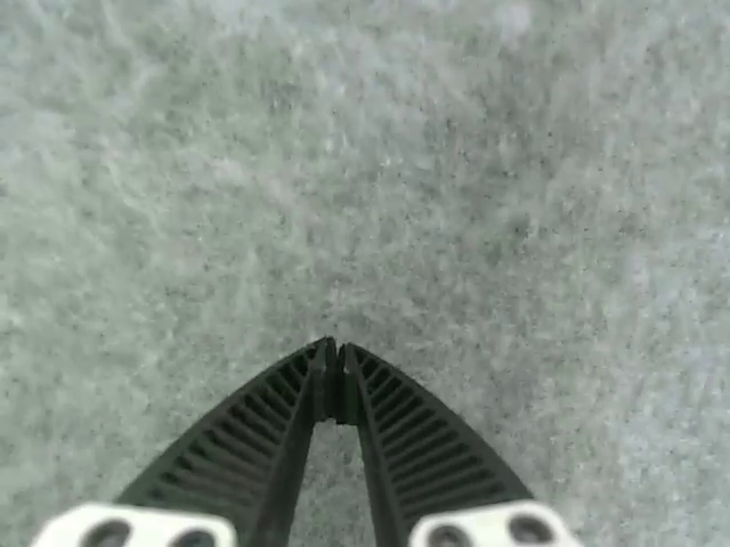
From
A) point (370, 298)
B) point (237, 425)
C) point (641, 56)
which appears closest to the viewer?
point (237, 425)

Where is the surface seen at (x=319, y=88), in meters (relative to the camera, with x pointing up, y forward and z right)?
(0.049, 0.135, -0.015)

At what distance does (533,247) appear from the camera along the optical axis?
0.146 metres

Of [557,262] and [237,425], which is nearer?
[237,425]

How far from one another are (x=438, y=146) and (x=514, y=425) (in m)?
0.080

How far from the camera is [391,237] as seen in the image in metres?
0.137

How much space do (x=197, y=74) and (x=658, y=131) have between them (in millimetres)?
133

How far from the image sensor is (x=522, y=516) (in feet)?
0.247

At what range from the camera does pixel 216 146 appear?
0.424ft

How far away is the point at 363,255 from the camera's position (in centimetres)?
13.5

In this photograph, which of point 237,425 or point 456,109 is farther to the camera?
point 456,109

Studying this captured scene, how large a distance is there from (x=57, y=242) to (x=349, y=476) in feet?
0.300

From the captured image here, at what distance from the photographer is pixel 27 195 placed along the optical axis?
0.121 meters

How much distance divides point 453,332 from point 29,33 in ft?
0.422

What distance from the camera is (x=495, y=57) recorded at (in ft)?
0.478

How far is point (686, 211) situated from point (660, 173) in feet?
0.046

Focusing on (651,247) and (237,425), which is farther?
(651,247)

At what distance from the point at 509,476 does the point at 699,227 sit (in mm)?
116

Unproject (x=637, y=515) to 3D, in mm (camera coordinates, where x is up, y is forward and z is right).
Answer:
(-71, 151, 76)

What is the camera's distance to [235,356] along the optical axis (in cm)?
12.8

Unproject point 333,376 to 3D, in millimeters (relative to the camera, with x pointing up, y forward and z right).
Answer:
(-25, 126, -10)

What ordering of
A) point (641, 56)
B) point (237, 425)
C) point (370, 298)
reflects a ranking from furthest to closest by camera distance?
point (641, 56) > point (370, 298) > point (237, 425)

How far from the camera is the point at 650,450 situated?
15.2 cm
